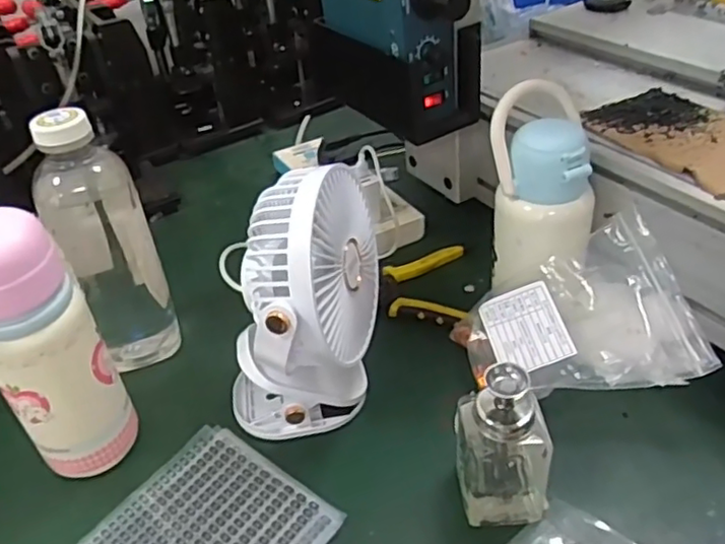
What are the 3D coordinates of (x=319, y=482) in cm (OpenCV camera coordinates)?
(-3.2, 15.5, 47.6)

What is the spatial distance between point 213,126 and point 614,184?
24.03 inches

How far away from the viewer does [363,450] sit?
1.642 ft

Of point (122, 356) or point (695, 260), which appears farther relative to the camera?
point (122, 356)

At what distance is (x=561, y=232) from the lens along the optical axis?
548mm

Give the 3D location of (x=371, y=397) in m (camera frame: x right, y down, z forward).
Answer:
(0.007, 0.105, 0.542)

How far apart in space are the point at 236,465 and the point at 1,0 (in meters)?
0.66

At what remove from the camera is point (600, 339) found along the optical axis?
1.777 feet

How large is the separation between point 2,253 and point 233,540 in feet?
0.79

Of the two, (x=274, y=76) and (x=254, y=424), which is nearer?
(x=254, y=424)

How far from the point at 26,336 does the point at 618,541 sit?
1.338 feet

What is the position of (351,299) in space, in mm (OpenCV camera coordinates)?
(-8, 20, 470)

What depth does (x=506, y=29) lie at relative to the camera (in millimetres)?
1014

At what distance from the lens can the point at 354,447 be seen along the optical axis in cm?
50.3

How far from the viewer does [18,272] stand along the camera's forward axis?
0.40 metres

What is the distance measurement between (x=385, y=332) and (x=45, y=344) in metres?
0.29

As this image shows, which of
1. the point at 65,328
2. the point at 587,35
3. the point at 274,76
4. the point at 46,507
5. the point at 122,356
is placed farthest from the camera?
the point at 274,76

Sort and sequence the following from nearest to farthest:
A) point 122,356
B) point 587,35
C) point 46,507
point 46,507 → point 122,356 → point 587,35

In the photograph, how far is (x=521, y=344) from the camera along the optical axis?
52.4 centimetres

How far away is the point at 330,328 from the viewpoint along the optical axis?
46.2 cm

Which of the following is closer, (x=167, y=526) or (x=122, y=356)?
(x=167, y=526)

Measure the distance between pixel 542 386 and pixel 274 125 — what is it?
64.1cm

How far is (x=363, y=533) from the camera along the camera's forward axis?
1.465 ft
